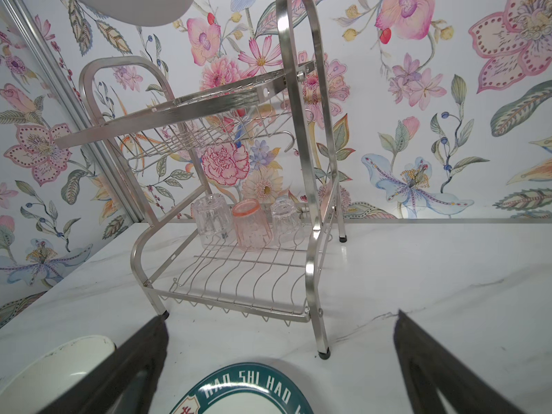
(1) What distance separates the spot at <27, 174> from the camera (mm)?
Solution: roughly 627 mm
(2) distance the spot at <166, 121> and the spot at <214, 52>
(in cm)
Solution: roughly 38.8 cm
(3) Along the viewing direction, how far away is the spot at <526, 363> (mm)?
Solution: roughly 271 mm
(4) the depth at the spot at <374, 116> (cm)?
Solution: roughly 47.5 cm
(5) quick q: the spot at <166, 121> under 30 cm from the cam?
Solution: yes
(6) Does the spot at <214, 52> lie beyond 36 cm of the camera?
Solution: yes
